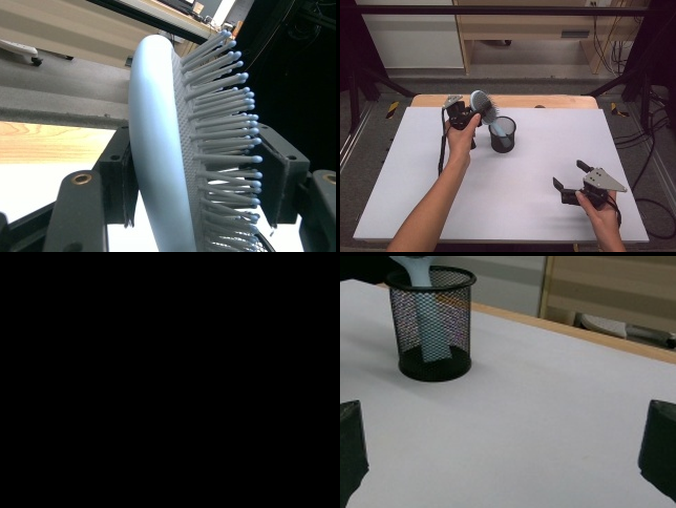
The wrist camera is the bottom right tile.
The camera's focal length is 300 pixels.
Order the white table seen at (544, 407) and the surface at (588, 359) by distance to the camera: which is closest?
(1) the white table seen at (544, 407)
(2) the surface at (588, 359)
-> 1
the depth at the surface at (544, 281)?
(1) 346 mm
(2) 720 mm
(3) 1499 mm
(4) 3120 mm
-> 3
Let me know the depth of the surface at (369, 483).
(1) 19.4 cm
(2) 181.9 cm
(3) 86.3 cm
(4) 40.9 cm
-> 1
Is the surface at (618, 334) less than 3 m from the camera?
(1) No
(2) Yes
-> 2
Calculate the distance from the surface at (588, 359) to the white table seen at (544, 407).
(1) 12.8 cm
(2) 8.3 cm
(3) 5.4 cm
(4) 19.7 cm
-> 1
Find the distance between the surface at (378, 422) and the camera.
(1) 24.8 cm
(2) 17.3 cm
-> 1
